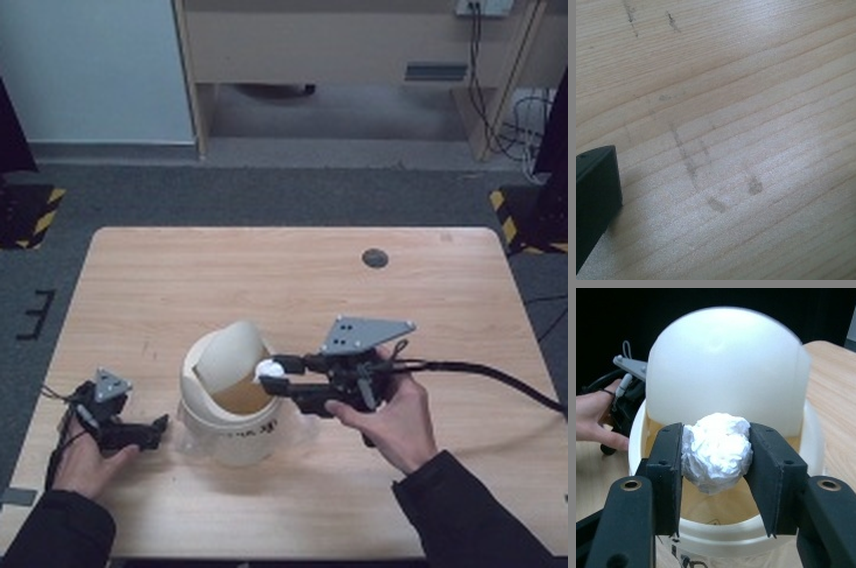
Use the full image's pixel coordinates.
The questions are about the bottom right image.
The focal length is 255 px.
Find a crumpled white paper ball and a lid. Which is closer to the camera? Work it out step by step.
Crumpled white paper ball: pixel (716, 451), depth ≈ 8.9 cm
Lid: pixel (728, 364), depth ≈ 12.4 cm
Depths: 8.9 < 12.4
Closer to the camera: crumpled white paper ball
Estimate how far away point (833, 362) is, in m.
0.50
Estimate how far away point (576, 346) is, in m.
1.08
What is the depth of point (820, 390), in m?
0.44
